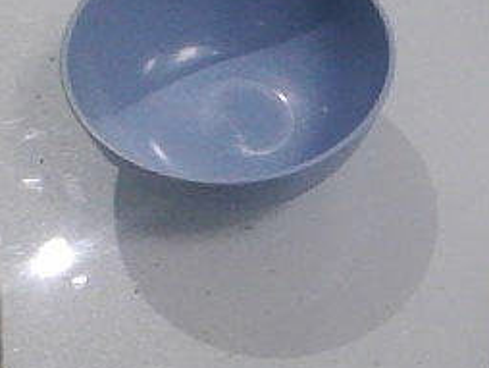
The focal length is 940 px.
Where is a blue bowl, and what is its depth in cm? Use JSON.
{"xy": [228, 60], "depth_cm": 43.5}
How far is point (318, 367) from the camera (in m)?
0.353
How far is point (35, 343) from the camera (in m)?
0.360
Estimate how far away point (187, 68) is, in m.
0.433
